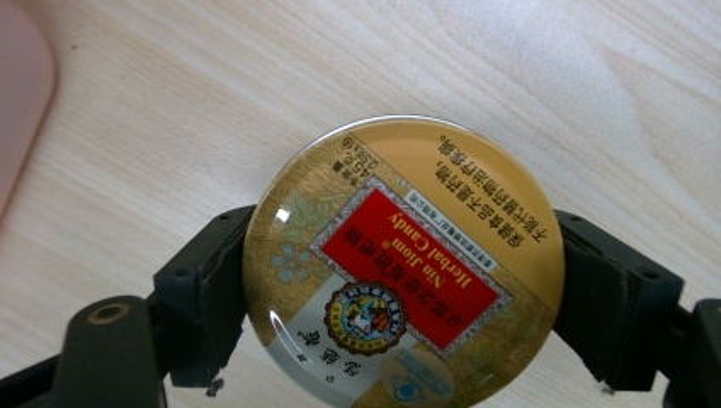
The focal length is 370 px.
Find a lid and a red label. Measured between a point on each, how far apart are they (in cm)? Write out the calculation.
Lid: at (403, 254), depth ~ 6.7 cm
Red label: at (381, 247), depth ~ 6.7 cm
Difference across the image ~ 0.4 cm
Depth difference = 6.7 - 6.7 = 0.0 cm
Distance = sqrt(difference across the image**2 + depth difference**2) = sqrt(0.4**2 + 0.0**2) = 0.4 cm
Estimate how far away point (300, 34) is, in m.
0.113
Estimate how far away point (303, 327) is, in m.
0.070
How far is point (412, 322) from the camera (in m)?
0.069
